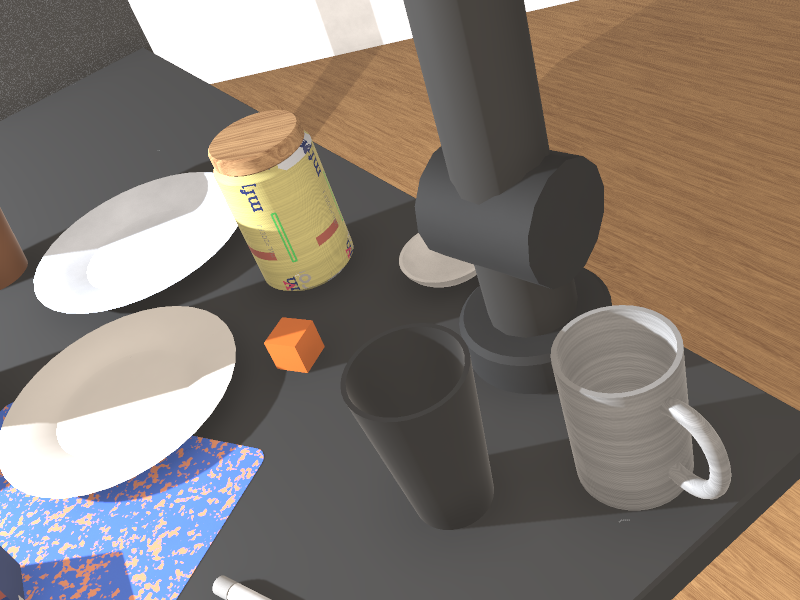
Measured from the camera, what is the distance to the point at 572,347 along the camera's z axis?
46.3cm

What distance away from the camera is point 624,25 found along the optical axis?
2.811m

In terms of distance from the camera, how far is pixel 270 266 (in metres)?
0.696

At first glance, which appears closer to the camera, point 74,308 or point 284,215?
point 284,215

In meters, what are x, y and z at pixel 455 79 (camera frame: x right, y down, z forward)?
(0.029, -0.115, 0.433)

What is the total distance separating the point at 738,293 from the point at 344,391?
1.497m

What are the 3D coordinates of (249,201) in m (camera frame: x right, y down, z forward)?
(-0.118, -0.077, 0.650)

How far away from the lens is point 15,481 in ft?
2.000

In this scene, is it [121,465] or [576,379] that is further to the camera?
[121,465]

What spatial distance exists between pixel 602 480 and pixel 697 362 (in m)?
0.124

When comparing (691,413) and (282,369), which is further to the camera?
(282,369)

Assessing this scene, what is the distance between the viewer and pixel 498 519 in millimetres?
488

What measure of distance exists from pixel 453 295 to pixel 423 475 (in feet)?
0.748

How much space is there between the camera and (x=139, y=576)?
53.0cm

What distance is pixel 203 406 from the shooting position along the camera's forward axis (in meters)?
0.617

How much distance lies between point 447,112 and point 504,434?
0.689 ft

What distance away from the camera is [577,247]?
1.650 ft
